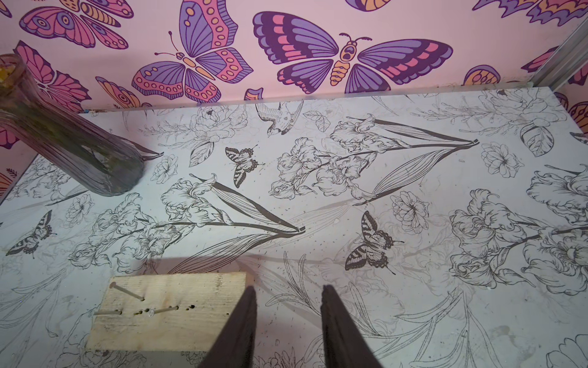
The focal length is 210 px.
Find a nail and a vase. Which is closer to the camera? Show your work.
Nail: pixel (152, 312), depth ≈ 26.6 cm
Vase: pixel (101, 160), depth ≈ 35.6 cm
Comparison: 26.6 < 35.6
Answer: nail
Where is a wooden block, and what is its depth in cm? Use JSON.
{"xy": [186, 328], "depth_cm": 25.2}
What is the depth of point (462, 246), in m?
0.291
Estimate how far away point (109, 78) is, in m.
0.499
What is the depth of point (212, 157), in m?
0.424
